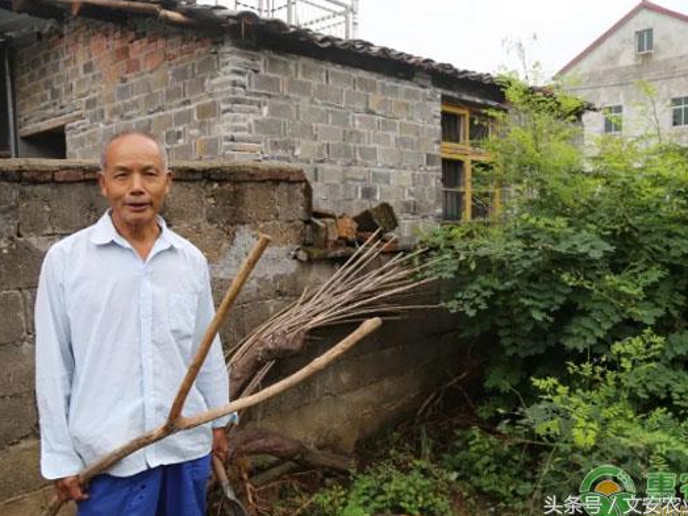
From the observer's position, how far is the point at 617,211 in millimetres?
3905

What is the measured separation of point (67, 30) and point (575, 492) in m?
7.31

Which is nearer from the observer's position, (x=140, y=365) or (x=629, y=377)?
(x=140, y=365)

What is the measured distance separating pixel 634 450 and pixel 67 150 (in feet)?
22.9

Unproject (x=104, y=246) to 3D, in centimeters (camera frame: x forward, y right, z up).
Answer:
(178, -72, 3)

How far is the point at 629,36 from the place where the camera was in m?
20.9

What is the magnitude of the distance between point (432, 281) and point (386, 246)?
51 centimetres

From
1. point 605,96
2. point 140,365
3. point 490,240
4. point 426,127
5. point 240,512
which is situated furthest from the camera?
point 605,96

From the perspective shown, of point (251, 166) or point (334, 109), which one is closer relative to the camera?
point (251, 166)

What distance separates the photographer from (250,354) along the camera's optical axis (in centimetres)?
317

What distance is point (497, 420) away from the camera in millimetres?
4351

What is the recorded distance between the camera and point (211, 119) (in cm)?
572

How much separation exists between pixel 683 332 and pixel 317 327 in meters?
2.36

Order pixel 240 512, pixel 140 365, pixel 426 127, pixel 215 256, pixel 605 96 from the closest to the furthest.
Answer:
pixel 140 365
pixel 240 512
pixel 215 256
pixel 426 127
pixel 605 96

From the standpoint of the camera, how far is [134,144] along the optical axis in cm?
178

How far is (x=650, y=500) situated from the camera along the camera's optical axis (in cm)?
311

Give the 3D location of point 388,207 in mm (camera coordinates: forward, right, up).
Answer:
(4255, 328, 371)

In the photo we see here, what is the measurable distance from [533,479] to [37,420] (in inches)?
112

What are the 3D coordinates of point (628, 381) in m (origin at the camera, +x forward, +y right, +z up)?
(3.36, 1.66, -0.72)

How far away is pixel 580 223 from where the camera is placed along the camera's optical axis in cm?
395

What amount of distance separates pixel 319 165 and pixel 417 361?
2.66m

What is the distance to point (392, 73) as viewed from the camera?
7.08 m

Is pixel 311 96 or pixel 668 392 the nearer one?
pixel 668 392
